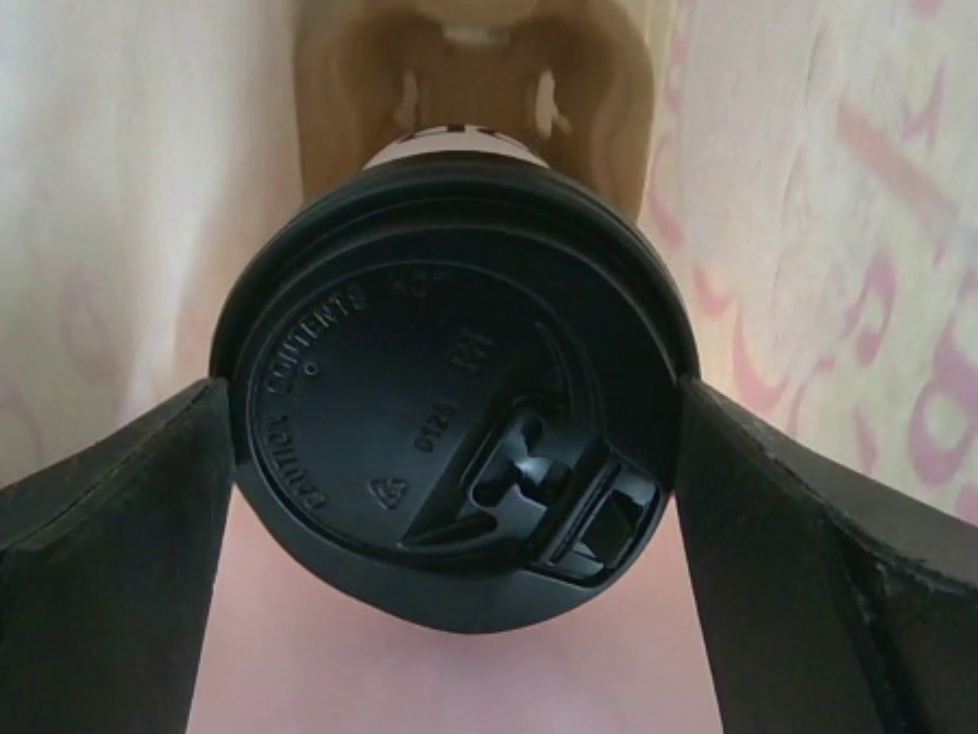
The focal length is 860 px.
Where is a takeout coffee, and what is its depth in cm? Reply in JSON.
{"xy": [456, 390], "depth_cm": 14.4}
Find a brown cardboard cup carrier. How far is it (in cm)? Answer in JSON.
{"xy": [478, 42], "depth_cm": 23.7}
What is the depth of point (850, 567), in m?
0.08
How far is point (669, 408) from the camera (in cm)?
14.2
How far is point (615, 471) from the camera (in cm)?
14.5
